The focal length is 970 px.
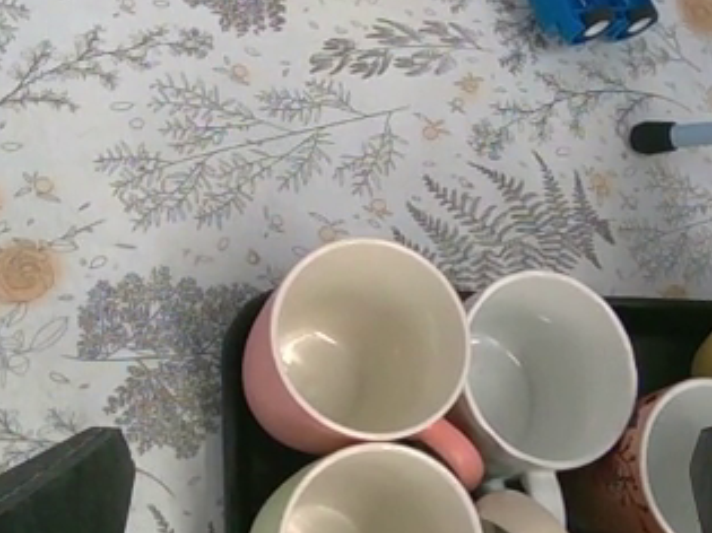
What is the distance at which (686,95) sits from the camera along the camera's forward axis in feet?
1.995

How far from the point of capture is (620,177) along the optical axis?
57.2 centimetres

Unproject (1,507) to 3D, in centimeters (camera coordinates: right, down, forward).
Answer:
(-3.8, 2.6, 10.7)

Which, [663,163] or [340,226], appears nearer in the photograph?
[340,226]

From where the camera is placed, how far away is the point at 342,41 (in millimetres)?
542

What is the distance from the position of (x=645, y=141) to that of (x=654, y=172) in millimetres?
22

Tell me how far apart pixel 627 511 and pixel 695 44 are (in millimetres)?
346

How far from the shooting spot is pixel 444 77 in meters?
0.554

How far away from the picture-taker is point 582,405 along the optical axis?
1.496 feet

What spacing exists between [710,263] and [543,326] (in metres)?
0.170

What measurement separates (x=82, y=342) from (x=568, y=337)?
225 millimetres

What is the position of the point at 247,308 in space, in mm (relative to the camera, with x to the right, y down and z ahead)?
(-50, 20, 462)

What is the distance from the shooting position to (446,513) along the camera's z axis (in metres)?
0.375

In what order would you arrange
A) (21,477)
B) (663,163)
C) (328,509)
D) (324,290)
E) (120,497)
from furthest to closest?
(663,163) → (324,290) → (328,509) → (120,497) → (21,477)

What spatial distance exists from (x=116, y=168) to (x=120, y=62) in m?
0.058

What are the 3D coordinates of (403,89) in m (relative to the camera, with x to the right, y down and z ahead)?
(0.027, -0.098, 0.544)

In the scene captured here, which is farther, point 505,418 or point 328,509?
point 505,418

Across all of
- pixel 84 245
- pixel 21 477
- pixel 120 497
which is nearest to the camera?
pixel 21 477

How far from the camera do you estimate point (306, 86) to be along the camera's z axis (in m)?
0.525

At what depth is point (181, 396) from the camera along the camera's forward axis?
0.454m

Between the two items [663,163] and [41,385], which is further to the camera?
[663,163]

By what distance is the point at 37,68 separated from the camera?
483 mm

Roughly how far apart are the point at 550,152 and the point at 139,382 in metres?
0.268
